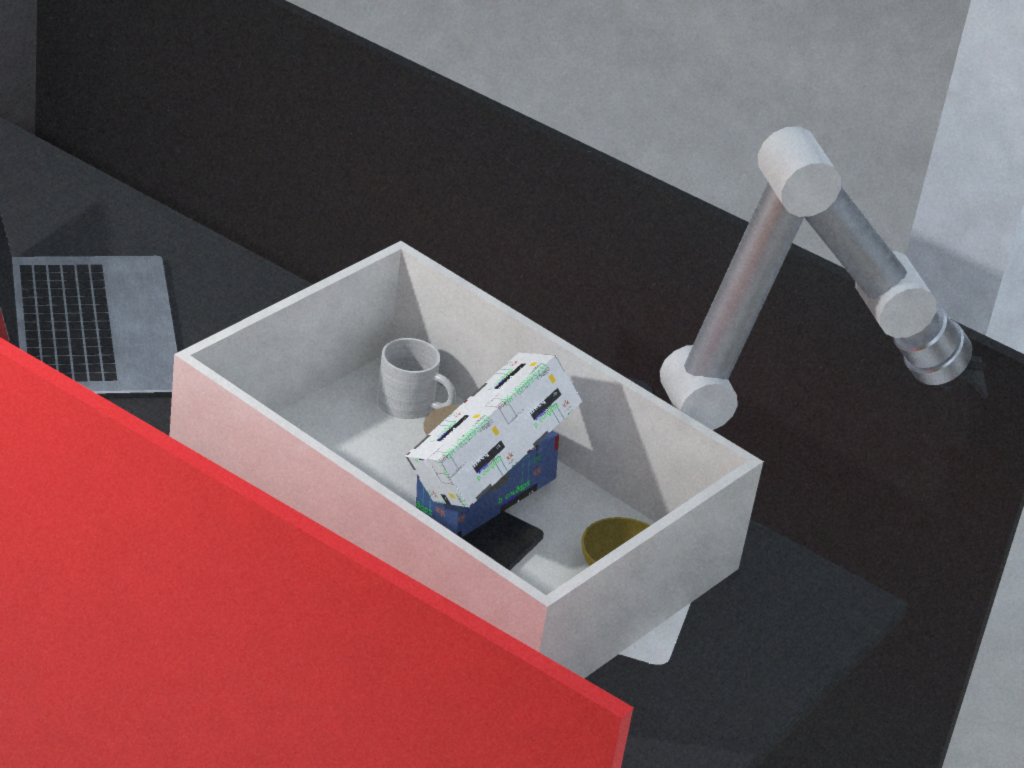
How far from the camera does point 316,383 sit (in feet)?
11.027

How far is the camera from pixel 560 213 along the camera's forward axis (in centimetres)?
364.8

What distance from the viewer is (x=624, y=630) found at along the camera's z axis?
9.900 ft

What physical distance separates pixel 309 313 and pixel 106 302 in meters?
0.340

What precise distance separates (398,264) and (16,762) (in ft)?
2.630

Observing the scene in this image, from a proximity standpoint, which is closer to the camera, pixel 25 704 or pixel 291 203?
pixel 25 704

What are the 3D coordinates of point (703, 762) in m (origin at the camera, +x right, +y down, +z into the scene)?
(0.216, 0.427, 2.908)

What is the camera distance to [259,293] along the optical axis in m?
3.537

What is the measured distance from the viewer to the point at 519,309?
3776mm

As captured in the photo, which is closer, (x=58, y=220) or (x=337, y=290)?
(x=337, y=290)

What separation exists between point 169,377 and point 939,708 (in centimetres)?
117.8

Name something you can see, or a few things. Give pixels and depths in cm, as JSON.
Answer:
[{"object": "laptop", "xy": [92, 319], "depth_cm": 341.8}, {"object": "mug", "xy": [411, 379], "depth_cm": 330.8}]

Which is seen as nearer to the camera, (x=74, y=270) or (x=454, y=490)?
(x=454, y=490)

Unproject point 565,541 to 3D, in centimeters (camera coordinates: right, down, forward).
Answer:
(6.6, 19.5, 318.7)

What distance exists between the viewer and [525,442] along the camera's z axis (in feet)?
10.213

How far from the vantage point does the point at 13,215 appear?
11.860 ft

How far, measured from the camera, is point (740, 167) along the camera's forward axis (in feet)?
18.038

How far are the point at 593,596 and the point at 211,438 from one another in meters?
0.537
